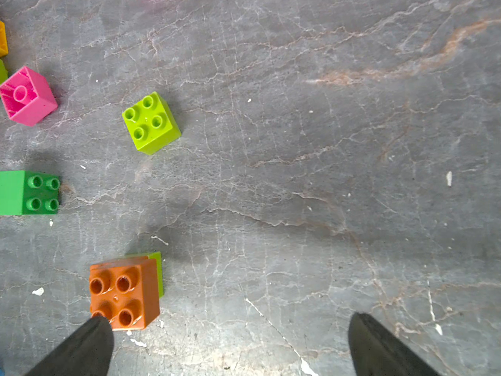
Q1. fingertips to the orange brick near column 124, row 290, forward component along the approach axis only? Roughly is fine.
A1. Around 4 centimetres to go.

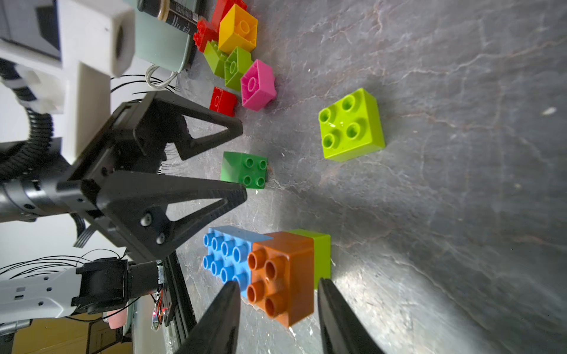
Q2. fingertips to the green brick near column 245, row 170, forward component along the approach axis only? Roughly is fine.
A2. Around 11 centimetres to go.

